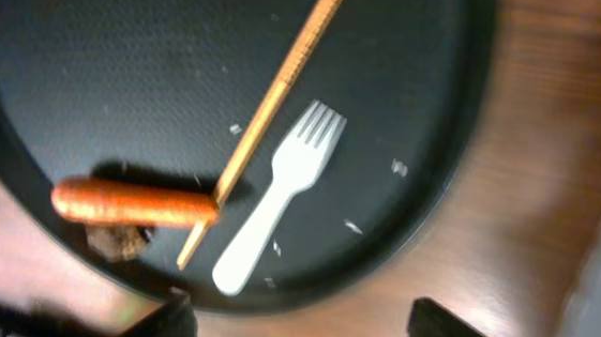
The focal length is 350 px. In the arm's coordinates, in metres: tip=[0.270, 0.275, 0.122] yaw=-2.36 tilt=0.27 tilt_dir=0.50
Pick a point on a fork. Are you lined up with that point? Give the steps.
Fork: pixel (311, 139)
Where the gripper would land: (358, 173)
Gap right in the picture ≈ -0.029 m
Gap up in the picture ≈ 0.019 m
Picture right, in the arm's axes = (cos(yaw), sin(yaw)) = (cos(-2.36), sin(-2.36)) = (-0.710, -0.704)
Picture up, in the arm's axes = (-sin(yaw), cos(yaw)) = (0.704, -0.710)
Move = gap right × picture right + gap up × picture up = -0.029 × (-0.710, -0.704) + 0.019 × (0.704, -0.710) = (0.034, 0.007) m
New position = tip + move = (0.270, 0.275) + (0.034, 0.007) = (0.304, 0.282) m
Length of the move = √(0.034² + 0.007²) = 0.035 m
Lined up (within 0.02 m)? 0.035 ≥ 0.02, so no
